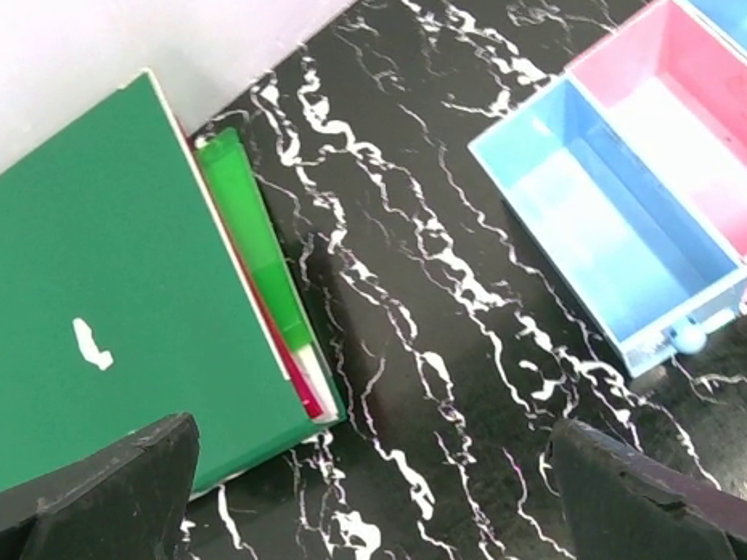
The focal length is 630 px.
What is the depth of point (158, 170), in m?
0.43
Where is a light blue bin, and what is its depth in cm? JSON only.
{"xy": [653, 271], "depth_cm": 40.1}
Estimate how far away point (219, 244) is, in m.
0.42
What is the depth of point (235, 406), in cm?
40.3
